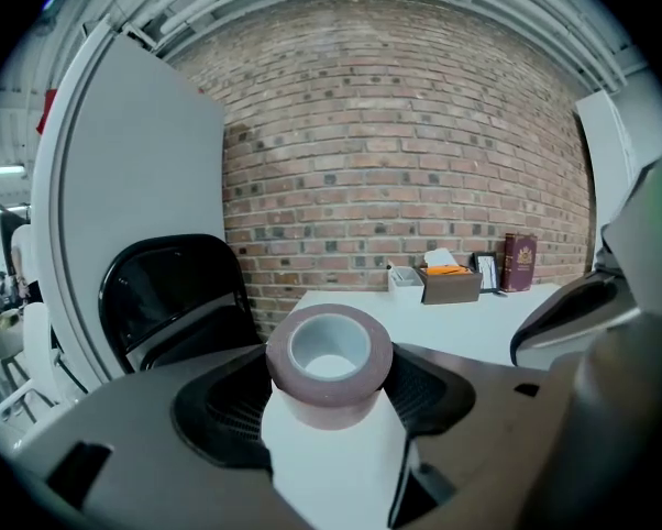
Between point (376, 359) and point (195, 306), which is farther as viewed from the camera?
point (195, 306)

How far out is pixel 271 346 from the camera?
0.075 metres

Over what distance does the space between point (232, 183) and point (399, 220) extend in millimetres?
671

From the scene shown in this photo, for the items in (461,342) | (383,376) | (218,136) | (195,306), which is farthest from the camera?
(218,136)

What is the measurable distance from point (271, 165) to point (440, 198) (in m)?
0.633

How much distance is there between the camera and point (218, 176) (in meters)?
0.486

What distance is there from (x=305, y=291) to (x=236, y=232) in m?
0.376

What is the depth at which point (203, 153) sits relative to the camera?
0.400m

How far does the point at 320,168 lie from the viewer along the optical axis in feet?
1.754

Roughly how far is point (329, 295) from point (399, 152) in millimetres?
571

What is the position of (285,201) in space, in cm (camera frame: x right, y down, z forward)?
(-16.8, -23.3, 57.6)

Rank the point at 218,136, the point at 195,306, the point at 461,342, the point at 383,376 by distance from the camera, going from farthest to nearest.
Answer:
the point at 218,136 > the point at 195,306 > the point at 461,342 > the point at 383,376

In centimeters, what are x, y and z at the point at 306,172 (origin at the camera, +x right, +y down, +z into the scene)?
(-8.8, -33.3, 54.3)

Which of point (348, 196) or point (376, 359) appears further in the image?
point (348, 196)

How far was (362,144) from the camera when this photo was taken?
0.498 metres

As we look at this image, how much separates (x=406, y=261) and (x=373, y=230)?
16.5cm

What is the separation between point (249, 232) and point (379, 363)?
67.8 centimetres

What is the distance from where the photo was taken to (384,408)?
0.197 metres

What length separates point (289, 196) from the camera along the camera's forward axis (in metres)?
0.570

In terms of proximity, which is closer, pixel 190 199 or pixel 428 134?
pixel 190 199

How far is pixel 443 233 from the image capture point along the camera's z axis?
0.531 m

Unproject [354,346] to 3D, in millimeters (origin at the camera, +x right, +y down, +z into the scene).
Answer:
(13, 46, 88)

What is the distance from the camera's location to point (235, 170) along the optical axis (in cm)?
56.9
